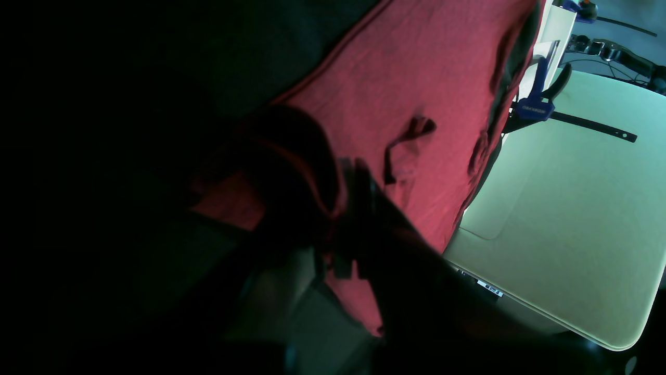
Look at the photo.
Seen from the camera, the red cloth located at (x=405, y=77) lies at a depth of 20 cm.
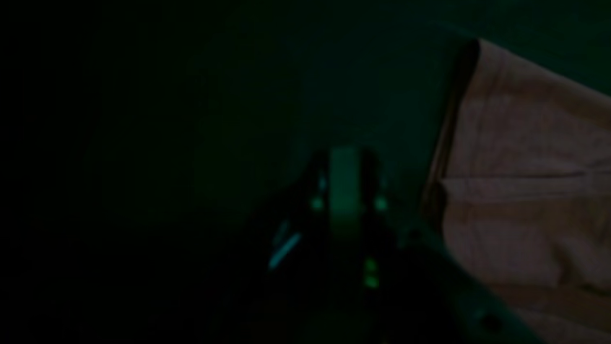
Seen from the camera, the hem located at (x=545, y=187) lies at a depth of 22 cm.
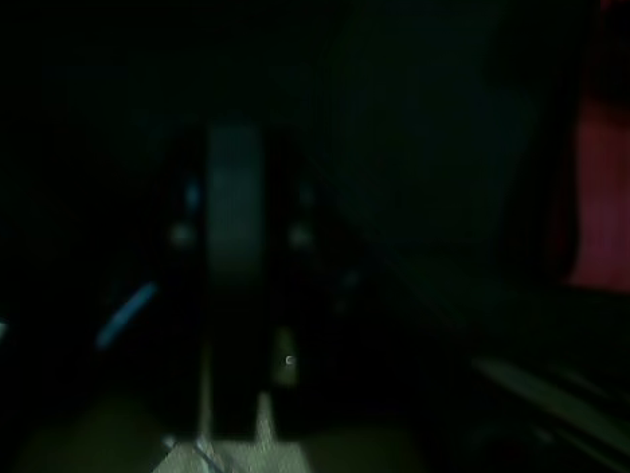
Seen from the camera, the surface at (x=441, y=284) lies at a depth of 21 cm.
